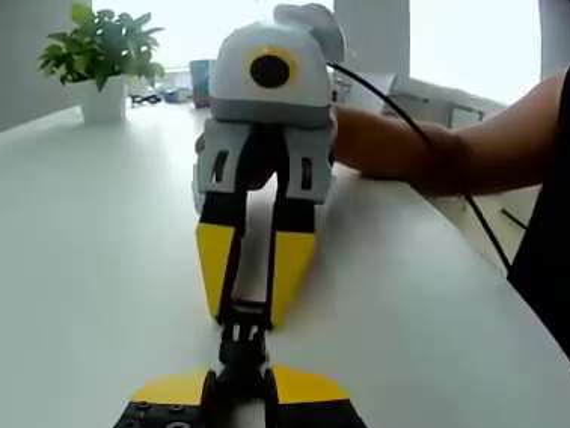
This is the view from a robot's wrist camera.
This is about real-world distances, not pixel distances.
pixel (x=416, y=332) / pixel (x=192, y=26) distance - 95.7 inches
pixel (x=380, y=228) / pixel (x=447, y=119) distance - 103.7 inches
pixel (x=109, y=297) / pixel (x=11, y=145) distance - 28.0 inches
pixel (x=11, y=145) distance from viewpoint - 21.5 inches
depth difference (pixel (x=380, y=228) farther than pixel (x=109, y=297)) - 3.8 inches
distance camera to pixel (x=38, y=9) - 60.0 inches
